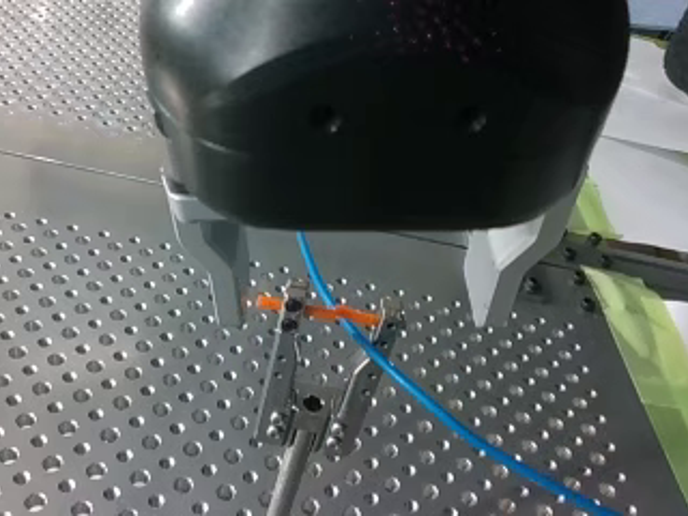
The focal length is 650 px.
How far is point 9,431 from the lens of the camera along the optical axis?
0.30 metres

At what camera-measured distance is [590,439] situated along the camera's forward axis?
38.0 centimetres

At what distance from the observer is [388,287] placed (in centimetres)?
44.6

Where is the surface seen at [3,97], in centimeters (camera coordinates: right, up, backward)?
(-27.6, 13.0, -52.3)

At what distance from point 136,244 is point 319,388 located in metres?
0.26

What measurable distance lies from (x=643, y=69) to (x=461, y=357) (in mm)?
768

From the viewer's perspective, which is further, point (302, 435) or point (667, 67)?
point (667, 67)

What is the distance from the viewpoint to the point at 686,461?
1.265 ft

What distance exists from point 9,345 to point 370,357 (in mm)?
240

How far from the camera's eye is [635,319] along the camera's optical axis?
0.48 metres

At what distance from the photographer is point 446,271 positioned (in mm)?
474

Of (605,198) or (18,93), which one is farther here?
(605,198)

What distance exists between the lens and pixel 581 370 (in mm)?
428

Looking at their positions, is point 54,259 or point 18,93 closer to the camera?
point 54,259

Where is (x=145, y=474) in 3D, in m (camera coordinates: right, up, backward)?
(-0.093, -0.102, -0.301)

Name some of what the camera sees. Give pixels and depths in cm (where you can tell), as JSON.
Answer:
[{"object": "blue cable", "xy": [411, 390]}, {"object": "fork clip", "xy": [312, 405], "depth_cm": 20.2}]

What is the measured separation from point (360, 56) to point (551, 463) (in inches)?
13.36

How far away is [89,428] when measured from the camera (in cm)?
30.9
